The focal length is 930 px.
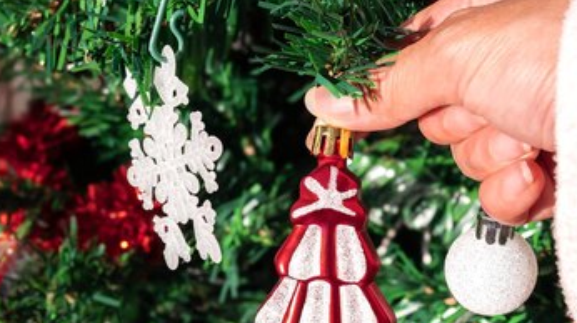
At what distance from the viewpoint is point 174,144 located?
1.44 ft

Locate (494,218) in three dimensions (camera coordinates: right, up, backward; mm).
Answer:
(99, -28, -445)

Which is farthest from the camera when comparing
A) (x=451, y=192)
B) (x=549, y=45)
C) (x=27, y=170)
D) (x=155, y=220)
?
(x=27, y=170)

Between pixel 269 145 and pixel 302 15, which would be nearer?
pixel 302 15

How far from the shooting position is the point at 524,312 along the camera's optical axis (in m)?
0.55

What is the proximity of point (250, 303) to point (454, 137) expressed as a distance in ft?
0.87

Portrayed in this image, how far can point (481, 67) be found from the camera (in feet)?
1.29

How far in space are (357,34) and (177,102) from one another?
90 millimetres

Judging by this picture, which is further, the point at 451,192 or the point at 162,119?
the point at 451,192

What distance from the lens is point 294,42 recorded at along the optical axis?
1.34 feet

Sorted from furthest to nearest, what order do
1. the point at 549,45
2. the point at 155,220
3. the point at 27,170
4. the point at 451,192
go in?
the point at 27,170 > the point at 451,192 > the point at 155,220 > the point at 549,45

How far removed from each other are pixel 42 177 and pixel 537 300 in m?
0.39

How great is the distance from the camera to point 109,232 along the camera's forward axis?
26.1 inches

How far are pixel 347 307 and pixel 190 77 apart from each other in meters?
0.23

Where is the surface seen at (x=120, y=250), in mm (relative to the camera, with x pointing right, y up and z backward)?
(-118, -63, -661)

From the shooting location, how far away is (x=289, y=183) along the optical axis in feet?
2.15

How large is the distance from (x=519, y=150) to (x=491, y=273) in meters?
0.06

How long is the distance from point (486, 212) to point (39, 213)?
1.26 ft

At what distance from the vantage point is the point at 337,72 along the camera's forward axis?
422 mm

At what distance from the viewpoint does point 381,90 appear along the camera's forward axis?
0.43 m

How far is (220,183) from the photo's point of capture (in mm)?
660

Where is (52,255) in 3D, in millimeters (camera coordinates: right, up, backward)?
(-165, -66, -659)
